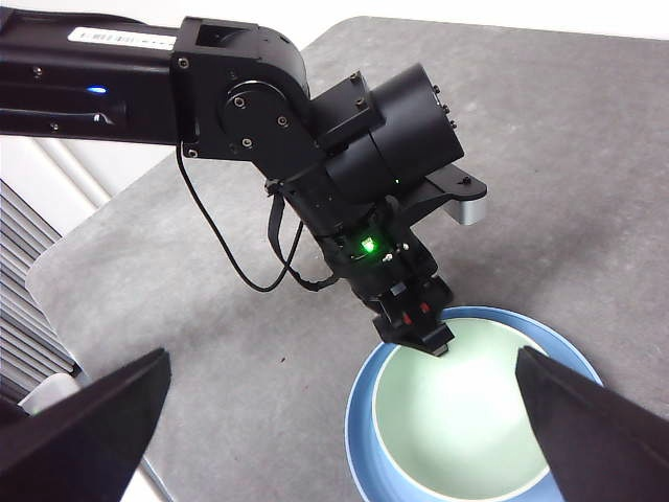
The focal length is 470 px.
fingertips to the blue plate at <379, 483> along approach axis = 17.0 centimetres.
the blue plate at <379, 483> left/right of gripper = Right.
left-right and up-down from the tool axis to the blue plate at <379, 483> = 2.8 centimetres right, then 22.8 centimetres down.
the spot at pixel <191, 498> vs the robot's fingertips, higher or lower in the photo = Lower.
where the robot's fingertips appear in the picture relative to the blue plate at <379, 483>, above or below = Above.
